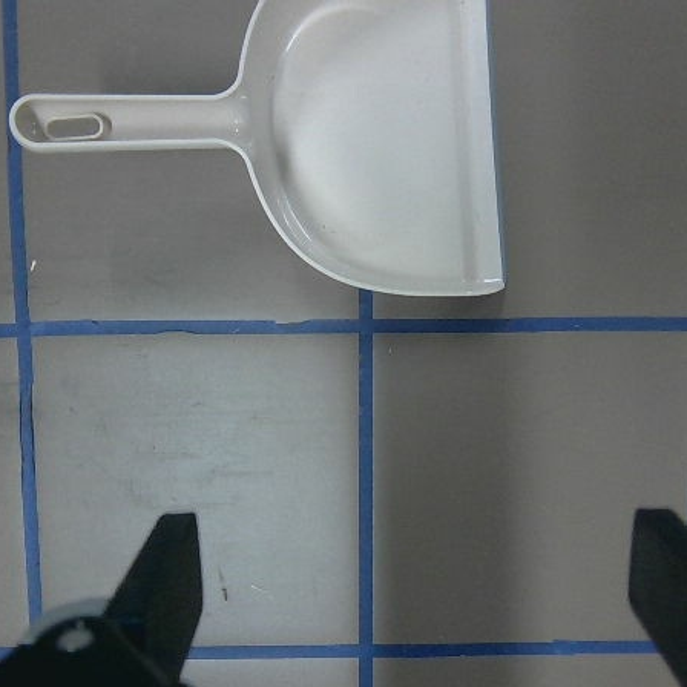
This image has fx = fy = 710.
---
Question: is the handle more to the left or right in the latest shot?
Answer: Left.

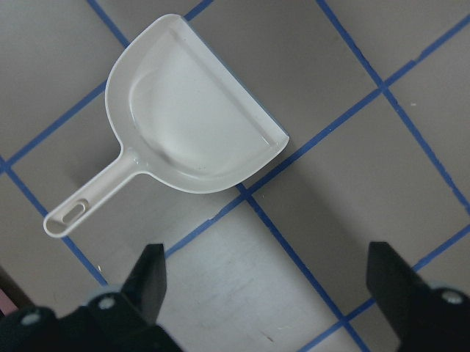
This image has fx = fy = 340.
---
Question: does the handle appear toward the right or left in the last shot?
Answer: Left.

